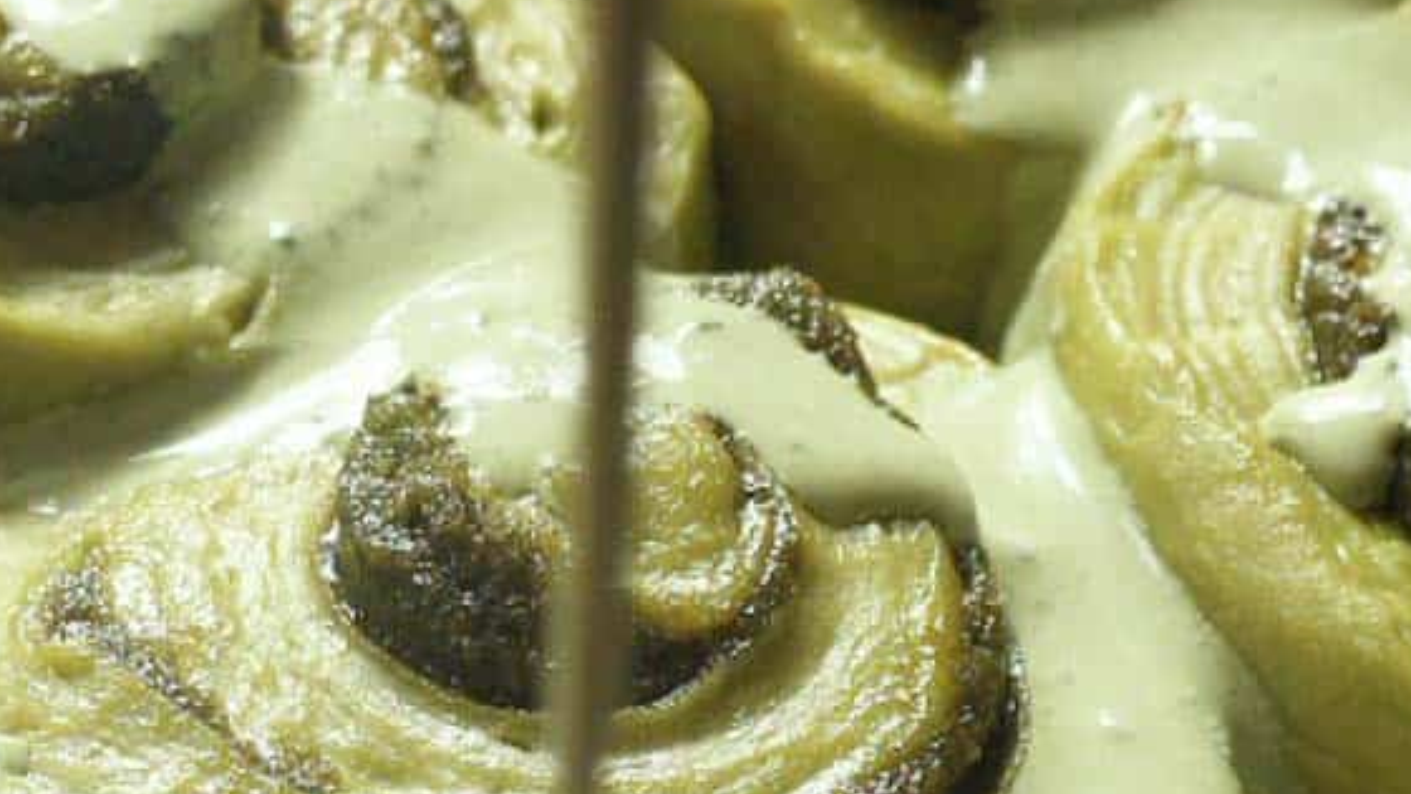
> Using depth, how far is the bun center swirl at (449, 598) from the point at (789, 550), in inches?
0.8 inches
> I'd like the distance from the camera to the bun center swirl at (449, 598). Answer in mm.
376 millimetres
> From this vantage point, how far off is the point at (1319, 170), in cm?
41.7 centimetres
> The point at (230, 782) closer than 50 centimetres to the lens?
yes
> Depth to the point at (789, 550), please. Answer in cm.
38.0 centimetres
